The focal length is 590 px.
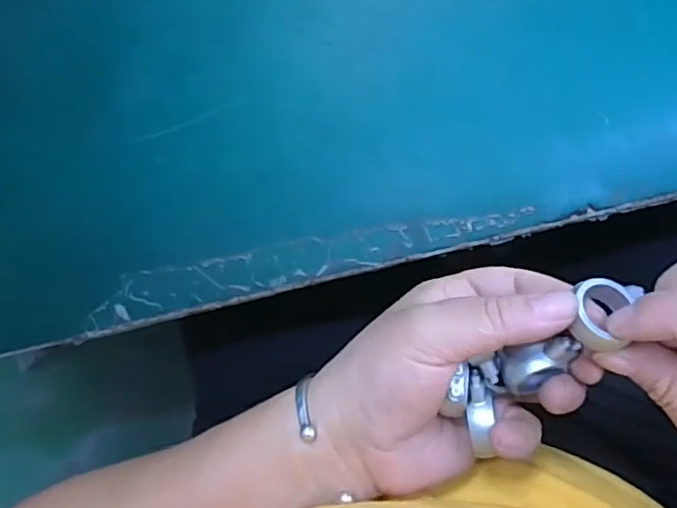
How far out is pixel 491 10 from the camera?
0.283 metres

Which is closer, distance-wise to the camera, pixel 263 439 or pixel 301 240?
pixel 263 439

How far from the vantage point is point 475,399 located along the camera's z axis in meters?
0.235

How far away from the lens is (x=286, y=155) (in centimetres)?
29.0

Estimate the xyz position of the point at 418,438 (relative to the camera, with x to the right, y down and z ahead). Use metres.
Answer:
(0.032, 0.073, 0.237)

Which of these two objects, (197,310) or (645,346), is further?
(197,310)

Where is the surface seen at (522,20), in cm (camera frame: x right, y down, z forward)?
(9.2, -11.6, 28.1)

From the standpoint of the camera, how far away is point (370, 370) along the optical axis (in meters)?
0.223

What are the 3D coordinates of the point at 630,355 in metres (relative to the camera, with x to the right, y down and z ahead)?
(0.107, 0.037, 0.212)

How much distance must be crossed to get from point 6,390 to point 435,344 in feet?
3.876

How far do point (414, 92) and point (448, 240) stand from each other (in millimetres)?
76

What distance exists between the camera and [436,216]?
272mm

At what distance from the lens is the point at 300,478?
9.29 inches

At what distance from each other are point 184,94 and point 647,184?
22.7cm

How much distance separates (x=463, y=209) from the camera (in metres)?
0.271

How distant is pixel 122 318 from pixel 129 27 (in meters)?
0.147

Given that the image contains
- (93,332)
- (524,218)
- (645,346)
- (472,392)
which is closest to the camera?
(645,346)

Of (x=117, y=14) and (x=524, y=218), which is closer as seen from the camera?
(x=524, y=218)

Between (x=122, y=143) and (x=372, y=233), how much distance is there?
134mm

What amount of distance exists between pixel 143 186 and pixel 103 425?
0.977 metres

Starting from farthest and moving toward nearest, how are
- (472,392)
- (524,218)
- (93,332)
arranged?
(93,332)
(524,218)
(472,392)

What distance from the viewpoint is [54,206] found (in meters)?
0.315

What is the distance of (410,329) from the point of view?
0.220 meters
